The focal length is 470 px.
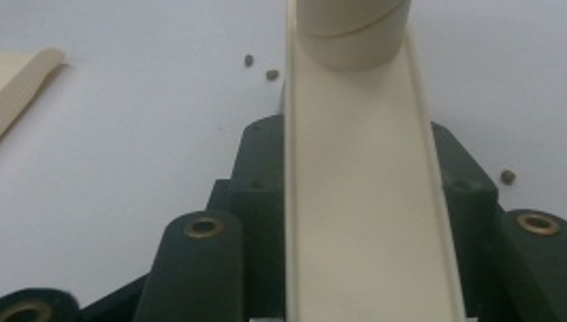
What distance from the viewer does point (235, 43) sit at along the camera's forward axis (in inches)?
9.31

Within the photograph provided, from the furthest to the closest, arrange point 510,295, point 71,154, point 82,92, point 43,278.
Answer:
point 82,92 → point 71,154 → point 43,278 → point 510,295

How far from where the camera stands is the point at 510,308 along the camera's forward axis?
0.068m

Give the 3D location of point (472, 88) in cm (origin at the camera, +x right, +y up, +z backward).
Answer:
(7.7, 3.0, -18.5)

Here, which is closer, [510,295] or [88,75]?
[510,295]

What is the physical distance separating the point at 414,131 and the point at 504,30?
14.9 cm

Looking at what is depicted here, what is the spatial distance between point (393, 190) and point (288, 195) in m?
0.017

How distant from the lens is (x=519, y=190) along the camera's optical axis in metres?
0.153

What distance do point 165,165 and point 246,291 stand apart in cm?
14.0

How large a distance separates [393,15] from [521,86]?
121 mm

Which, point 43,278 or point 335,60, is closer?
point 335,60

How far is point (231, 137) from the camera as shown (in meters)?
0.198

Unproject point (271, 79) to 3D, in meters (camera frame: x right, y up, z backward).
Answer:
(-0.005, 0.037, -0.214)

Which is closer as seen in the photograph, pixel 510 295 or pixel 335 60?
pixel 510 295

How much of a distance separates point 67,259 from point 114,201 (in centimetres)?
2.7

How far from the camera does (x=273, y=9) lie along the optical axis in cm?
24.7

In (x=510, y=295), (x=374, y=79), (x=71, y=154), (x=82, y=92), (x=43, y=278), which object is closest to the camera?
(x=510, y=295)

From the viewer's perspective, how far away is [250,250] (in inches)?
3.14

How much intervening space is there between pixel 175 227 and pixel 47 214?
143 millimetres

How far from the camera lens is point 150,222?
180 mm

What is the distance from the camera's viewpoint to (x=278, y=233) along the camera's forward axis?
79 millimetres

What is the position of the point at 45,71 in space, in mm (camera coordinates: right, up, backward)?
(-122, 46, -244)

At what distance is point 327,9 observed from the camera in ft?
0.277
